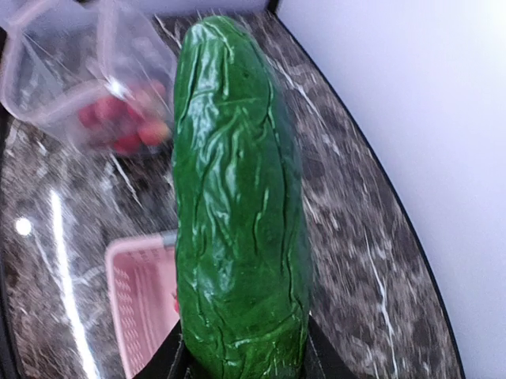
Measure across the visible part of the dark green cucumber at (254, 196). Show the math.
True size ≈ 3.3 cm
Edges: (177, 200), (300, 195)
Apparent size = √((300 − 177)² + (200 − 195)²) = 123 px
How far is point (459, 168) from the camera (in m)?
0.376
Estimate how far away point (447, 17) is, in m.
0.308
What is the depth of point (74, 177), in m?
0.369
